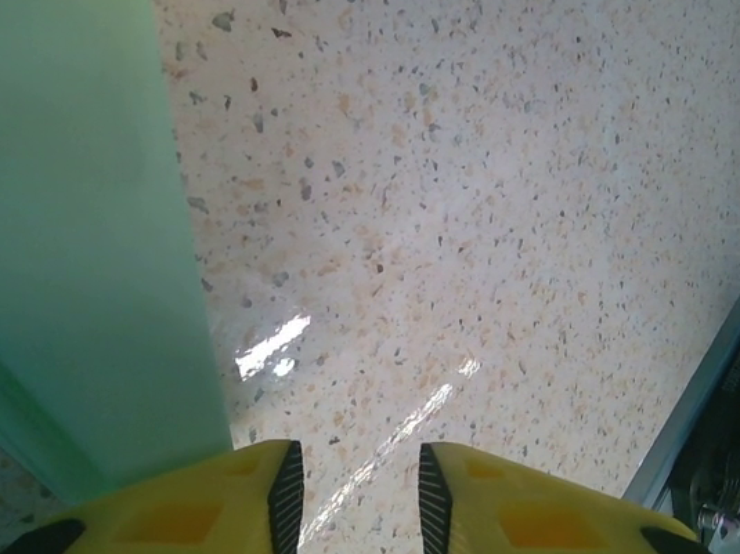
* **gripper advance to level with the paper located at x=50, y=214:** 0.3 inches
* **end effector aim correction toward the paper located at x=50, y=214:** Left: 1.9 inches, then up: 1.7 inches
